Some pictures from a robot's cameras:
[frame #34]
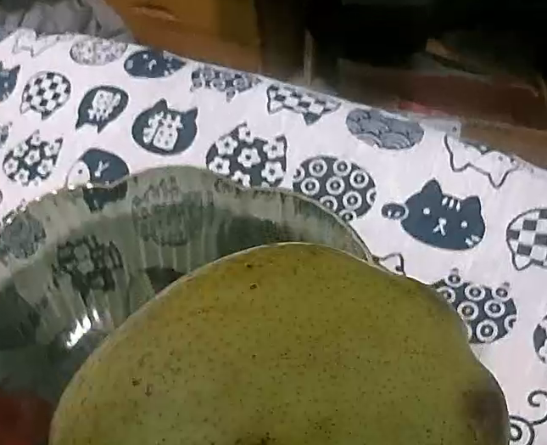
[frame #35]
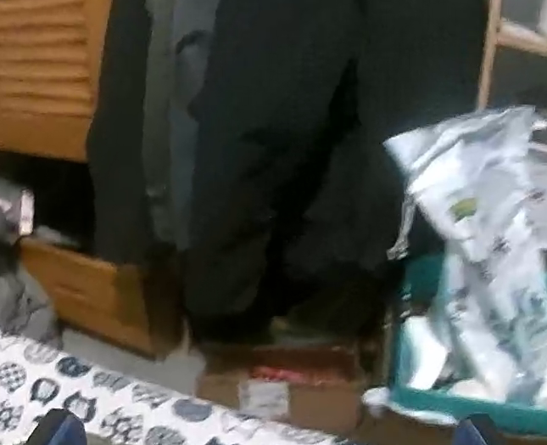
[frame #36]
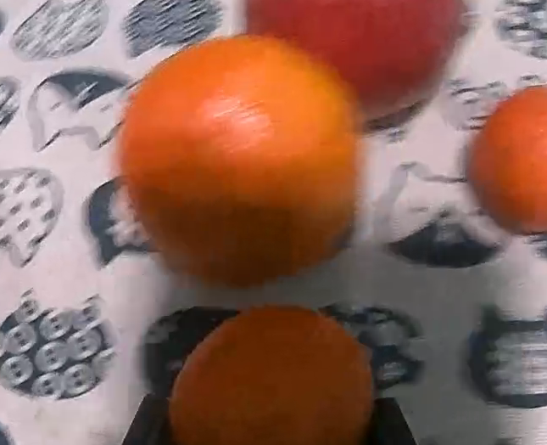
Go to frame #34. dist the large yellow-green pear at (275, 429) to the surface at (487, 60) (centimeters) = 71.0
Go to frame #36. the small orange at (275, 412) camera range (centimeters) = 9.1
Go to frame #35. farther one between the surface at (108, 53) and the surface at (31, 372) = surface at (108, 53)
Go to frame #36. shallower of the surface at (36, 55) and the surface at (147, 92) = surface at (147, 92)
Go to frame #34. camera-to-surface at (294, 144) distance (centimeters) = 26.8
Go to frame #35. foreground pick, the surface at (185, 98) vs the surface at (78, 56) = surface at (185, 98)
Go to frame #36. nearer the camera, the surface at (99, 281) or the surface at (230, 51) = surface at (230, 51)
